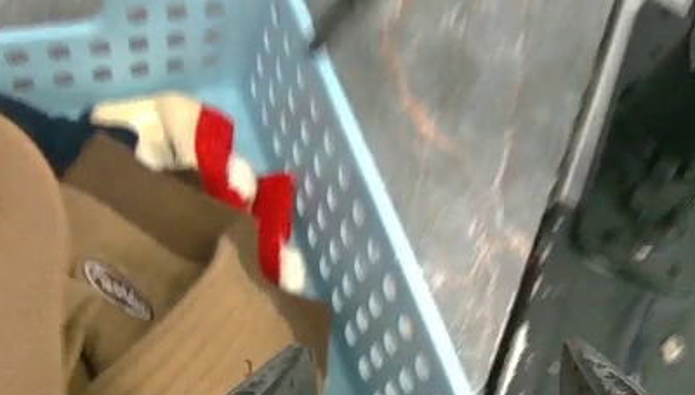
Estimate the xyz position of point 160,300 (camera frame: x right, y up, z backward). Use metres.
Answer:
(-0.062, -0.035, -0.261)

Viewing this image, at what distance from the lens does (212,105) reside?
1.162 feet

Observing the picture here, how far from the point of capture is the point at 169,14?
31.1 cm

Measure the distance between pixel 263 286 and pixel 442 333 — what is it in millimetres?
75

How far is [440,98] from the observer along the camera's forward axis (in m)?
0.394

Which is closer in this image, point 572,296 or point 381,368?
point 381,368

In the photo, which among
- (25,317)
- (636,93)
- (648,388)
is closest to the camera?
(25,317)

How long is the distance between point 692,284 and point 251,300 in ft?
0.787

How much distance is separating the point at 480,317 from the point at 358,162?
11.6 centimetres

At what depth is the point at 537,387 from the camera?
327 mm

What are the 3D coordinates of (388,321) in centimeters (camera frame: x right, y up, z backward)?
(1.5, -4.3, -26.2)

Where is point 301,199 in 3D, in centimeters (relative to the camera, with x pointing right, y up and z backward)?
(-1.8, -0.1, -31.6)

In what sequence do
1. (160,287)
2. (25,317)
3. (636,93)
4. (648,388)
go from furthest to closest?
(636,93)
(648,388)
(160,287)
(25,317)

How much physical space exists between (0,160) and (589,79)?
0.322 metres

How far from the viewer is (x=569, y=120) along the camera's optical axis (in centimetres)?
40.8

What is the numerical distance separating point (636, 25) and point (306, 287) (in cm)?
27.6

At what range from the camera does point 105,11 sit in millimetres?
299

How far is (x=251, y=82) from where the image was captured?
34.5 cm

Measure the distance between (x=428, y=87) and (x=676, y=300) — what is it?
0.553 feet

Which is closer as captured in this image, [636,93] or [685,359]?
[685,359]

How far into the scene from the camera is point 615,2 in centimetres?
47.0

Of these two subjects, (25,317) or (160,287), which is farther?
(160,287)

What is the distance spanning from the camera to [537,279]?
35.5 cm
